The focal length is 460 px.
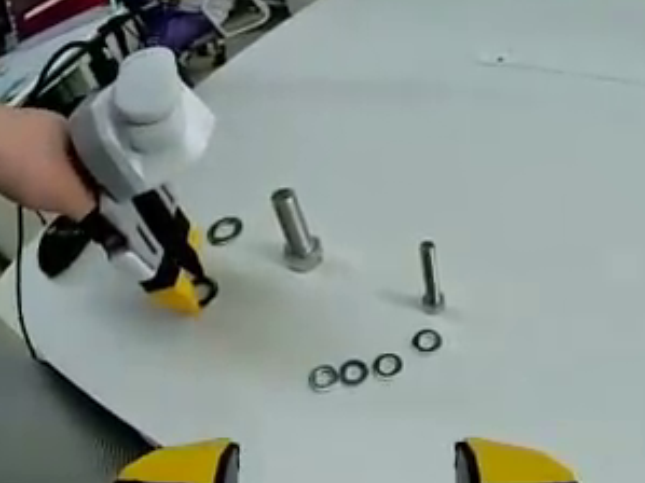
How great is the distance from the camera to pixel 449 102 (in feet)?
1.668

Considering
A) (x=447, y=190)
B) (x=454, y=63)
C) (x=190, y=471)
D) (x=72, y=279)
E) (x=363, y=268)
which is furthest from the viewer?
(x=454, y=63)

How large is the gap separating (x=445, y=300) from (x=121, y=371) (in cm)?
26.1

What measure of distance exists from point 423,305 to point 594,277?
13.2 centimetres

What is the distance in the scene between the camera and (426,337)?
0.298 metres

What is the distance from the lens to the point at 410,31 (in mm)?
711

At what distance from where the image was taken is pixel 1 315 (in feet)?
1.411

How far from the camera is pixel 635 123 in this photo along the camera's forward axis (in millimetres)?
407

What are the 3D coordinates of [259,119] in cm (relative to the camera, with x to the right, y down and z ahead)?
(-8.3, -16.1, 58.5)

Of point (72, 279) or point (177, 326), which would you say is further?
point (72, 279)

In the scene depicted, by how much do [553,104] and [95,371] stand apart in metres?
0.547

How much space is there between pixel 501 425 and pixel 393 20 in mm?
748

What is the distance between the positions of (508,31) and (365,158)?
410mm

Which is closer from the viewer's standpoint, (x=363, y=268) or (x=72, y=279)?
(x=363, y=268)

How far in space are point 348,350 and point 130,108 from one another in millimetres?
207

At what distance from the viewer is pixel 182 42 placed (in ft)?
7.215

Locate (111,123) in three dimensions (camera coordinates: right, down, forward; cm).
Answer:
(-11.9, -6.6, 23.1)

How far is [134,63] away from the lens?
22.2 centimetres

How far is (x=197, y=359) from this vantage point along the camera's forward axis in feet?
1.081

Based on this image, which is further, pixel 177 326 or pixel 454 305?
pixel 177 326

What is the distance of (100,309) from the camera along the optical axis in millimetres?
397

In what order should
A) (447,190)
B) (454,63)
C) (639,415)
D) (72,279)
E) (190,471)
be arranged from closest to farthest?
(190,471)
(639,415)
(447,190)
(72,279)
(454,63)

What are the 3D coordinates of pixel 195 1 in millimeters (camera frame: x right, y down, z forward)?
(-703, -1325, 2194)
